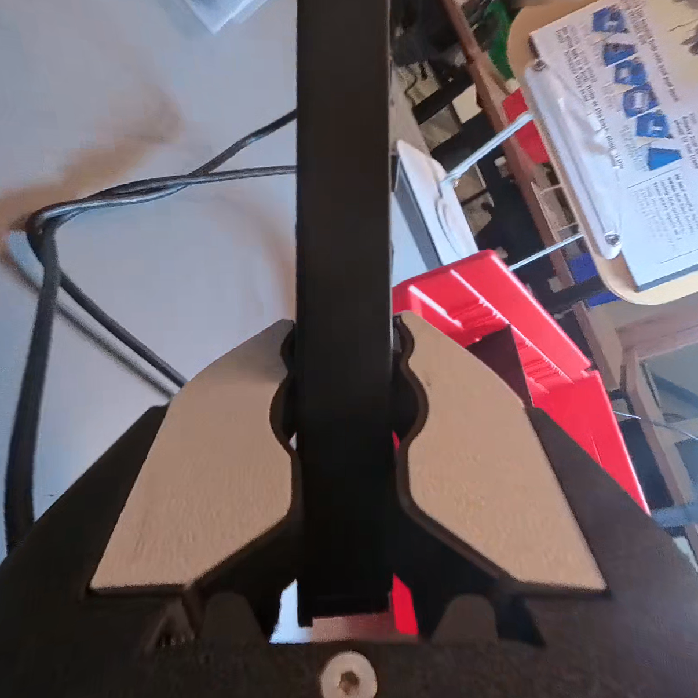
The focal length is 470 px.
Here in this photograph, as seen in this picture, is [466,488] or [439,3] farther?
[439,3]

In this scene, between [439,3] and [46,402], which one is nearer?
[46,402]

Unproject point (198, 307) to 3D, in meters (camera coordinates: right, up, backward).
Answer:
(-0.072, 0.020, -0.224)

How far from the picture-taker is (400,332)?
0.12 m

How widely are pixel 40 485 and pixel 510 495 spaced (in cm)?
14.3

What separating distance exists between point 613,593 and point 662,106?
1.829 ft

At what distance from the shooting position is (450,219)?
580 millimetres

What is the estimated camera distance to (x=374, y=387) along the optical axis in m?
0.10

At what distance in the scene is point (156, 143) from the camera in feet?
0.79

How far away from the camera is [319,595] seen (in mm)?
97

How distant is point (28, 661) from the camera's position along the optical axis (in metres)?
0.05

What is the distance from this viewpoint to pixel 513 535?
0.225 ft

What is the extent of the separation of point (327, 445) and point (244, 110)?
294 millimetres

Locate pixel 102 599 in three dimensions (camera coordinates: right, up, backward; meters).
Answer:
(-0.032, -0.033, -0.061)

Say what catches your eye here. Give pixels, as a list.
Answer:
- cable (33, 370)

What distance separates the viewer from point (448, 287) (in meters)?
0.30

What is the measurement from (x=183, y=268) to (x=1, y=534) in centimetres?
13.1
